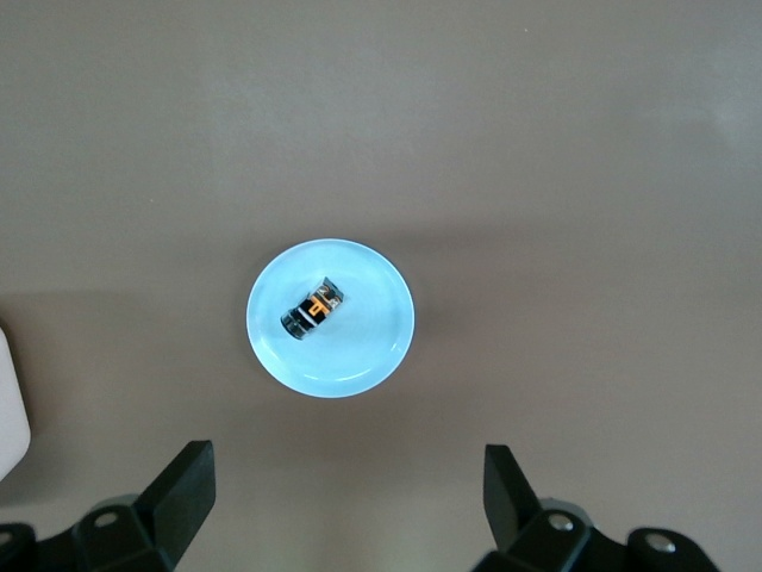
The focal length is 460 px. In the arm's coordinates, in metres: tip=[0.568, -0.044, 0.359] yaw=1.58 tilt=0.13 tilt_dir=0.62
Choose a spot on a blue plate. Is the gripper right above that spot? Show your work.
Blue plate: pixel (372, 344)
Where the gripper would land: (347, 271)
Error right in the picture ≈ 0.026 m
Error up in the picture ≈ -0.088 m
Picture right, in the arm's axes = (cos(yaw), sin(yaw)) = (cos(1.58), sin(1.58)) = (-0.009, 1.000)
Picture up, in the arm's axes = (-sin(yaw), cos(yaw)) = (-1.000, -0.009)
Move = error right * picture right + error up * picture up = 0.026 * (-0.009, 1.000) + (-0.088) * (-1.000, -0.009) = (0.088, 0.027) m
New position = tip + move = (0.568, -0.044) + (0.088, 0.027) = (0.656, -0.017) m
Distance to move = sqrt(0.088^2 + 0.027^2) = 0.092 m
Lined up (within 0.02 m)? 0.092 >= 0.02, so no
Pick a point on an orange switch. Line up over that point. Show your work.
Orange switch: pixel (313, 310)
Where the gripper would land: (347, 271)
Error right in the picture ≈ -0.036 m
Error up in the picture ≈ -0.035 m
Picture right, in the arm's axes = (cos(yaw), sin(yaw)) = (cos(1.58), sin(1.58)) = (-0.009, 1.000)
Picture up, in the arm's axes = (-sin(yaw), cos(yaw)) = (-1.000, -0.009)
Move = error right * picture right + error up * picture up = -0.036 * (-0.009, 1.000) + (-0.035) * (-1.000, -0.009) = (0.035, -0.036) m
New position = tip + move = (0.568, -0.044) + (0.035, -0.036) = (0.603, -0.080) m
Distance to move = sqrt(0.035^2 + (-0.036)^2) = 0.050 m
Lined up before moving (within 0.02 m)? 0.050 >= 0.02, so no
